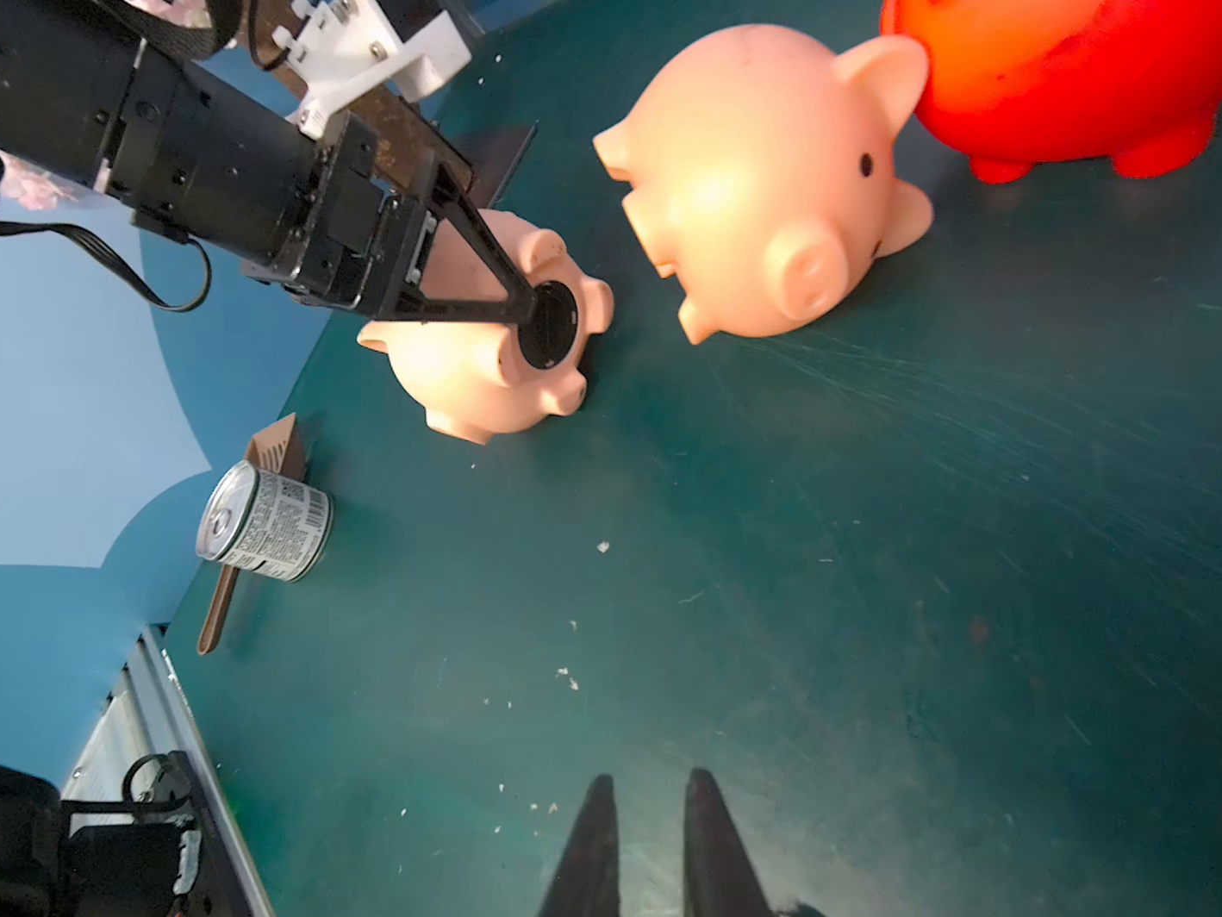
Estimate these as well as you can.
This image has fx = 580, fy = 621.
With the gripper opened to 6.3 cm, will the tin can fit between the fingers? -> no
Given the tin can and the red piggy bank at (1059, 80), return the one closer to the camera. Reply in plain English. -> The nearer one is the red piggy bank.
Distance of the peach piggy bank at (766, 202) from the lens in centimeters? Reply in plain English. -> About 21.2 cm.
